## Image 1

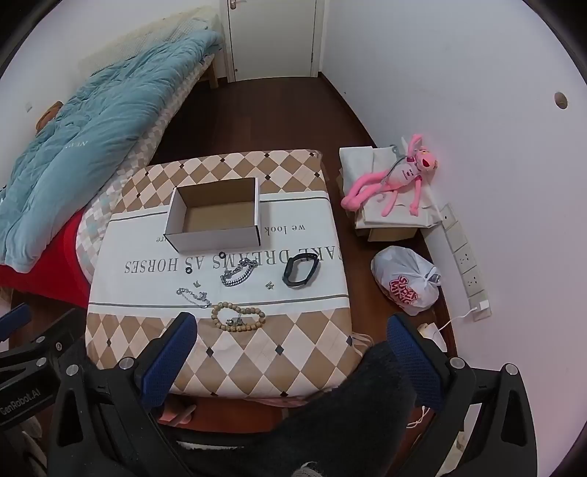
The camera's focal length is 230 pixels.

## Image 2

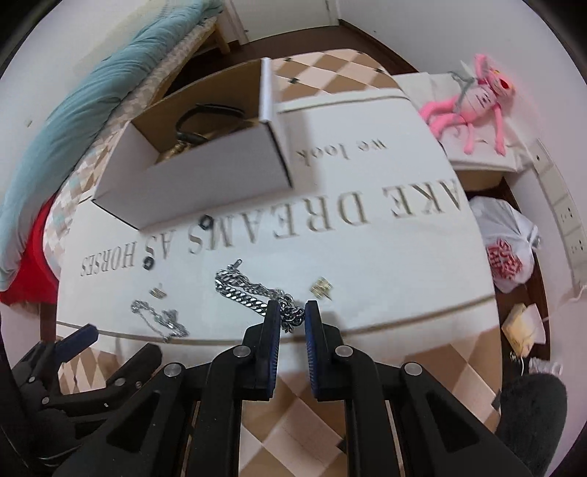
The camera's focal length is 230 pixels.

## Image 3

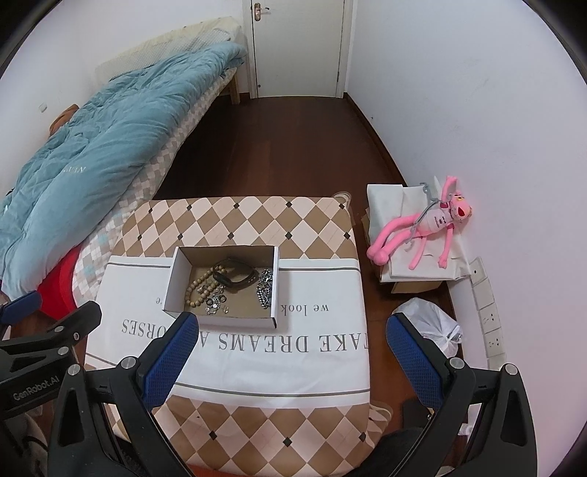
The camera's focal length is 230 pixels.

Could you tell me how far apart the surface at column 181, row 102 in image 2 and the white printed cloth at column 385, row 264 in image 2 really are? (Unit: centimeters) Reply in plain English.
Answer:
The vector from the surface at column 181, row 102 in image 2 to the white printed cloth at column 385, row 264 in image 2 has a length of 25.3 cm.
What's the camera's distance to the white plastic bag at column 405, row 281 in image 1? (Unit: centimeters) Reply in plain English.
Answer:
In camera coordinates, the white plastic bag at column 405, row 281 in image 1 has a depth of 70.1 cm.
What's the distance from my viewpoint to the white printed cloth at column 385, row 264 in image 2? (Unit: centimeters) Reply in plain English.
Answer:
Measured from the camera, the white printed cloth at column 385, row 264 in image 2 is 14.4 cm away.
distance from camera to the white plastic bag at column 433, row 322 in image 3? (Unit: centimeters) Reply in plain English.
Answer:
The picture puts the white plastic bag at column 433, row 322 in image 3 at a depth of 63.1 cm.
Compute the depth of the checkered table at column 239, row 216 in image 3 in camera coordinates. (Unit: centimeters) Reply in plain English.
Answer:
Seen from the camera, the checkered table at column 239, row 216 in image 3 lies at a depth of 48.6 cm.
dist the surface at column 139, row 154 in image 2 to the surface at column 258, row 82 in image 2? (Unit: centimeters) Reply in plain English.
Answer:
In the real scene, the surface at column 139, row 154 in image 2 and the surface at column 258, row 82 in image 2 are separated by 16.0 cm, point to point.
